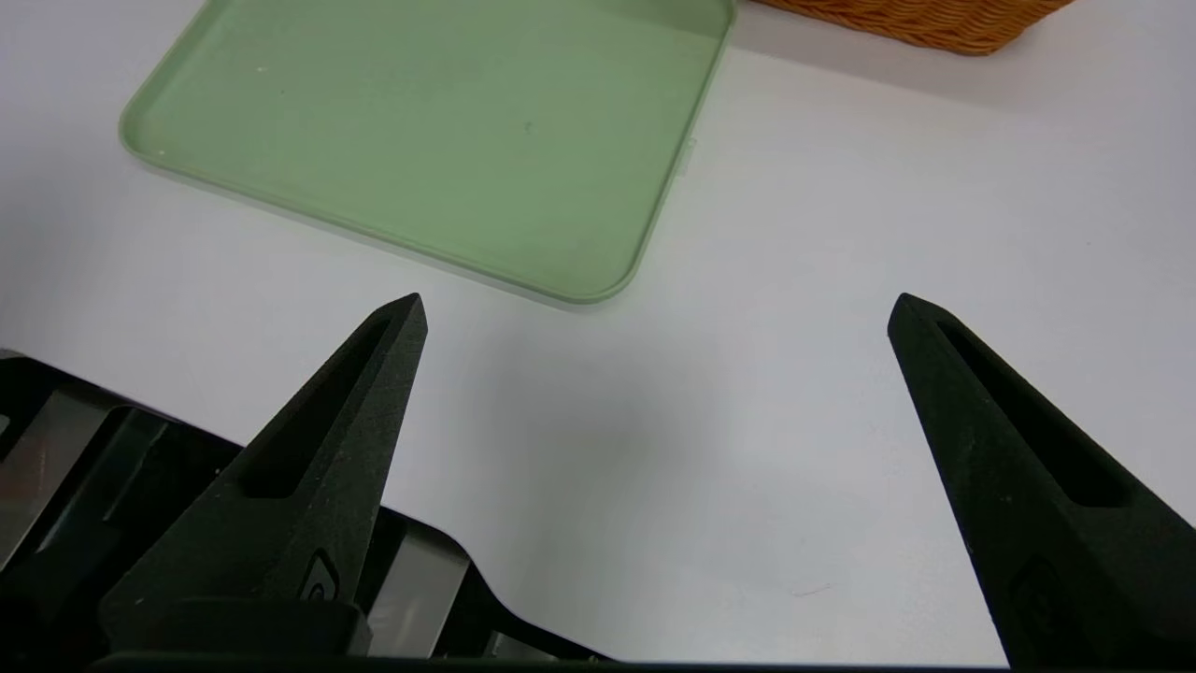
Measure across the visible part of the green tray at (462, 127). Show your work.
Actual span ≈ 38.0 cm
Opposite edges: (130, 151), (682, 151)
Span in the image = 682 - 130 = 552 px
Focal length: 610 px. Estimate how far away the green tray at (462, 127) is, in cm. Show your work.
Depth = focal length * actual span / span in the image = 610 * 38.0 / 552 = 42.0 cm
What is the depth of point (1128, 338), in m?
0.34
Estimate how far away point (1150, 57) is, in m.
0.40
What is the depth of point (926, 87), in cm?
40.3
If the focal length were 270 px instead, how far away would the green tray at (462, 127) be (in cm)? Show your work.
Depth = focal length * actual span / span in the image = 270 * 38.0 / 552 = 18.6 cm
